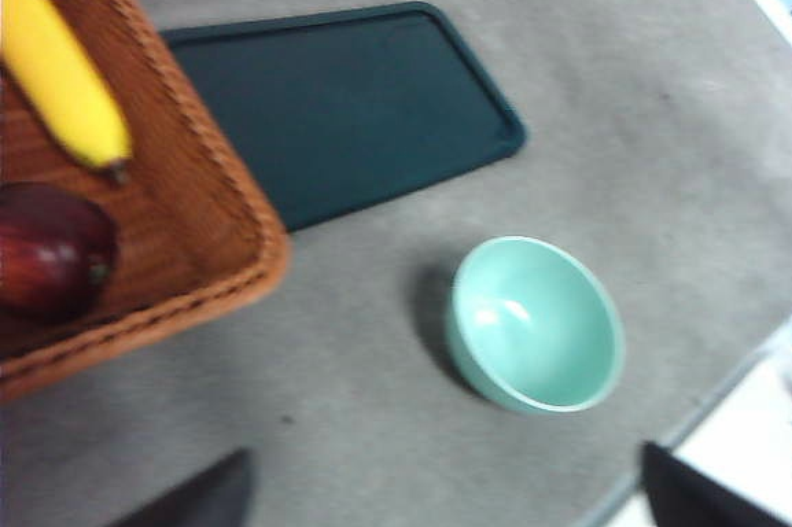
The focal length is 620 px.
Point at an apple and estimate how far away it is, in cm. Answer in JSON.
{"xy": [59, 250], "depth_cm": 27.6}
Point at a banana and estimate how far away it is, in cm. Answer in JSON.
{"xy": [56, 74], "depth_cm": 32.4}
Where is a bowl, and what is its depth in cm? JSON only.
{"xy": [531, 321], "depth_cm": 45.5}
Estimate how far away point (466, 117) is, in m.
0.52
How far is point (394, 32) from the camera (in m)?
0.53
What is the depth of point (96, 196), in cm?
34.9
